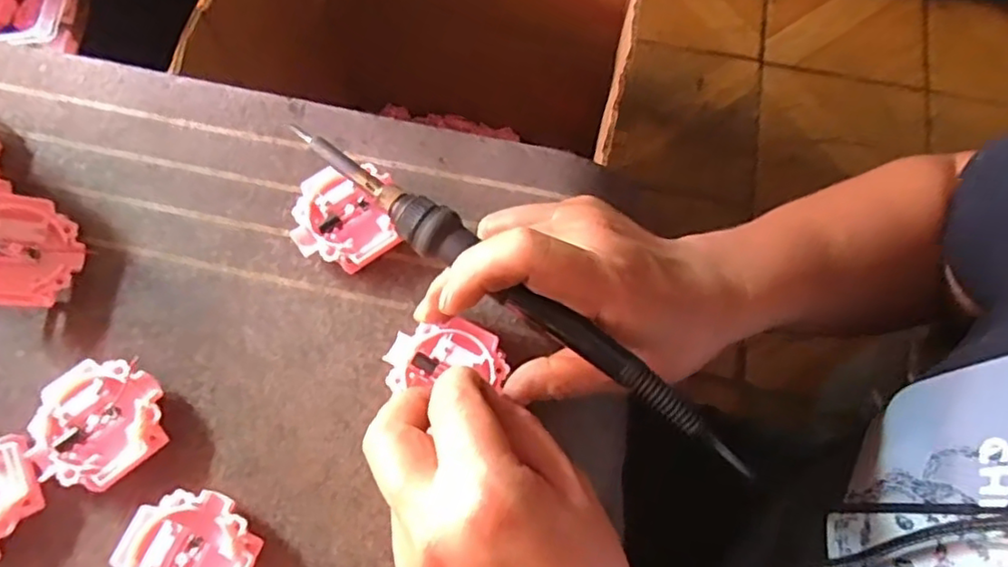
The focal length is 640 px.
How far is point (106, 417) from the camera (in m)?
0.276
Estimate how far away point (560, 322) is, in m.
0.256
